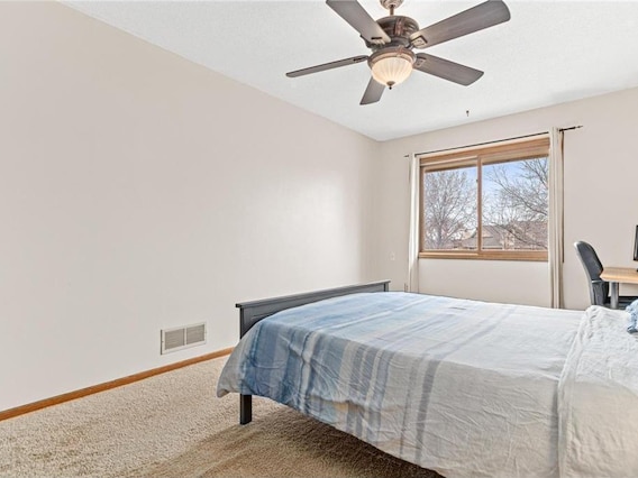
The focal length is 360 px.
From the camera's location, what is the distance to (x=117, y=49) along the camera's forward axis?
262 centimetres

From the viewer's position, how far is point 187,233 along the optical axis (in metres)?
3.05

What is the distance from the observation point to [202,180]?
316 centimetres

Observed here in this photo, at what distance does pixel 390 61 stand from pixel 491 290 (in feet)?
10.7

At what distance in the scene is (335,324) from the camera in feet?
6.01

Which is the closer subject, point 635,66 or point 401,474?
point 401,474

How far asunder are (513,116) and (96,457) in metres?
4.84

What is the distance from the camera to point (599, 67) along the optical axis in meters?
3.12

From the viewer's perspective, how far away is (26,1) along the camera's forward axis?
220 cm

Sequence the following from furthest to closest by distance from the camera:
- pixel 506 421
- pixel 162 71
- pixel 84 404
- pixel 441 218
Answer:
pixel 441 218 → pixel 162 71 → pixel 84 404 → pixel 506 421

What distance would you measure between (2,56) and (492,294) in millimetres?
4880

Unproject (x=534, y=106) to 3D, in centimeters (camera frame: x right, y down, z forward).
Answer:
(235, -146, 394)

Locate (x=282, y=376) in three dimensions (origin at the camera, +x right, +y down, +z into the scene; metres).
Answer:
(-0.18, 0.68, 1.76)

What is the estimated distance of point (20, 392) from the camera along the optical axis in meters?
2.15

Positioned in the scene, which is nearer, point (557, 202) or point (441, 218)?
point (557, 202)

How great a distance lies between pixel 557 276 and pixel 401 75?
297 centimetres

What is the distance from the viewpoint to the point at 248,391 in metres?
1.88

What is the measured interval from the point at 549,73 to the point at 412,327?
2.85 metres

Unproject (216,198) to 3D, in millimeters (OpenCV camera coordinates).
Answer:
(-949, -377, 3274)

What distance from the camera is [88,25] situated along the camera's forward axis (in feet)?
8.09

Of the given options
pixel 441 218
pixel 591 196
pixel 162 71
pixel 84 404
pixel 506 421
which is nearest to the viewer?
pixel 506 421

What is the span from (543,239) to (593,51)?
1.99 metres

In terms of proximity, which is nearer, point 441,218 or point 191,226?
point 191,226
